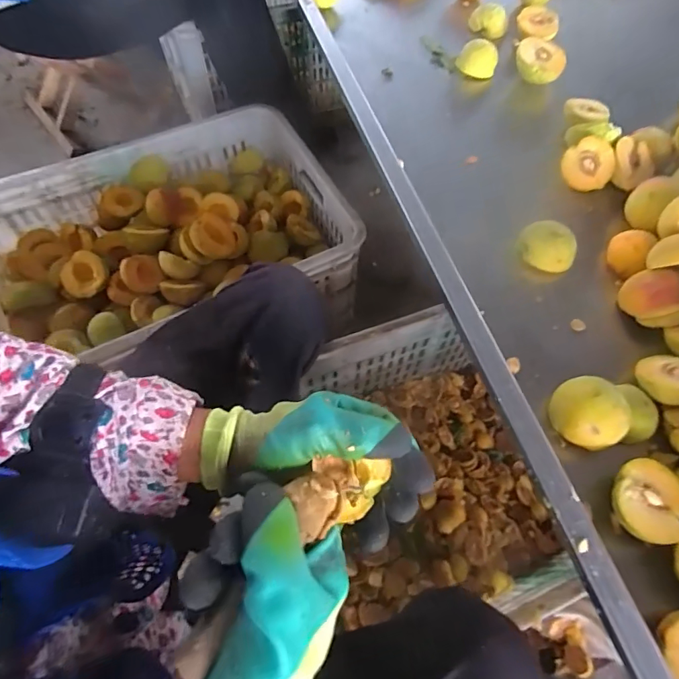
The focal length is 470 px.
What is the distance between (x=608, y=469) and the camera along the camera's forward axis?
416 mm

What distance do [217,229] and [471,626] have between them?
59.4 centimetres

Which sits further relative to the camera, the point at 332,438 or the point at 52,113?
the point at 52,113

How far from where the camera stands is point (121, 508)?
34.4 cm

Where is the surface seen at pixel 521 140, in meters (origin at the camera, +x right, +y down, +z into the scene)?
(0.252, -0.275, 0.624)

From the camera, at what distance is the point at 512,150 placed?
0.616 m

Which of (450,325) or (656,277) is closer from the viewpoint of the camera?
(656,277)

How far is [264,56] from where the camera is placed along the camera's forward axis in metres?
1.153

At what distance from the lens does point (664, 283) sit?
449 millimetres

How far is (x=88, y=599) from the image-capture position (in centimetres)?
31.4

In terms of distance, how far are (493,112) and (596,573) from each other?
0.593m

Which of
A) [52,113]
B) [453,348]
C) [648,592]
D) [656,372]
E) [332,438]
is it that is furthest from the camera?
[52,113]

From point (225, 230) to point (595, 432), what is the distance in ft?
1.843

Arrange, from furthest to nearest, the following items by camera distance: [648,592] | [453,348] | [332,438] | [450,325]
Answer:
1. [453,348]
2. [450,325]
3. [648,592]
4. [332,438]

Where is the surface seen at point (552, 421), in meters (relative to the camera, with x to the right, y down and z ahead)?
(0.194, 0.074, 0.420)

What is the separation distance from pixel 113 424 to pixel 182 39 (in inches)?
38.26

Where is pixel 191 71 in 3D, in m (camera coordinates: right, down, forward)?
(-0.330, -0.605, 1.058)

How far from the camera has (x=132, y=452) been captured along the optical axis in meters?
0.317

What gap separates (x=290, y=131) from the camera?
2.650 ft

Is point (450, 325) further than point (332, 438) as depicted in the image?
Yes

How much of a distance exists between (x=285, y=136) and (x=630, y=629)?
80.2 centimetres

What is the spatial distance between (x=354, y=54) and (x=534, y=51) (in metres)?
0.265

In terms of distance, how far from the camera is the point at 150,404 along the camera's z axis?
0.323 meters
